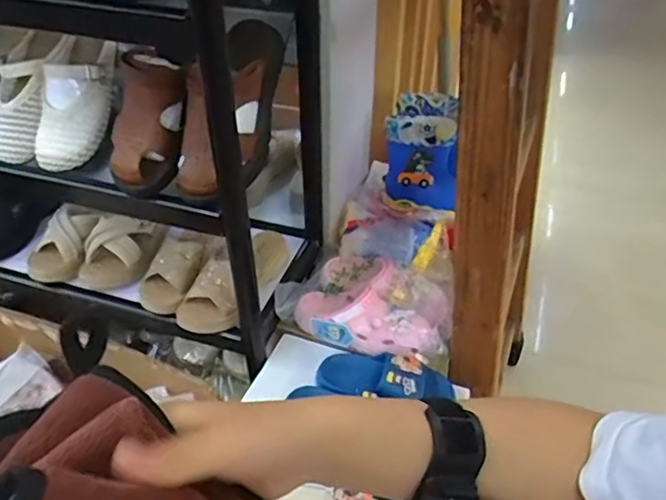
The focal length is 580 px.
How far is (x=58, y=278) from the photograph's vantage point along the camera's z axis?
1.046 m

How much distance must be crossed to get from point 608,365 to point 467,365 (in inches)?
49.98

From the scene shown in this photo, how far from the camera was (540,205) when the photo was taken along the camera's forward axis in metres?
2.475

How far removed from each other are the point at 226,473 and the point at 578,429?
0.238m

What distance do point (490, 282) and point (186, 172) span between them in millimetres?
458

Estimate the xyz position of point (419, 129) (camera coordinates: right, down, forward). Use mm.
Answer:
(168, -233, 1118)

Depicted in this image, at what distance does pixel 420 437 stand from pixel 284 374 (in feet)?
2.129

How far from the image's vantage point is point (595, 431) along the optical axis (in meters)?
0.371

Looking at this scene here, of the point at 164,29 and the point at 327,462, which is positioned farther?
the point at 164,29

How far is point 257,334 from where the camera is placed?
0.941 meters

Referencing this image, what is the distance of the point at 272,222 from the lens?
3.943 ft

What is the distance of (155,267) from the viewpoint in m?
0.995

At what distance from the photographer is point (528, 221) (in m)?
1.410

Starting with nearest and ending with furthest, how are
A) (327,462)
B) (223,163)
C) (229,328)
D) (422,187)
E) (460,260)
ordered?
(327,462) → (223,163) → (460,260) → (229,328) → (422,187)

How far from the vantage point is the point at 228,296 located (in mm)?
941

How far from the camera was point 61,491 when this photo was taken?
217 mm

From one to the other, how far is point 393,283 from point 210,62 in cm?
50.1

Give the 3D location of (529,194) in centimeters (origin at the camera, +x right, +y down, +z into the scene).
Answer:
(47.0, -13.2, 137.1)

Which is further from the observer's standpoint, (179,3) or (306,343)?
(306,343)

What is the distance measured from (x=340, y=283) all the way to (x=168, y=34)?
1.785 ft

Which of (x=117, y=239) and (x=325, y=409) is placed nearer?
(x=325, y=409)

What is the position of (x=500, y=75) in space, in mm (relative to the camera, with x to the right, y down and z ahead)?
(191, -199, 653)

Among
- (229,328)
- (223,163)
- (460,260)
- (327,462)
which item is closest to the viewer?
(327,462)
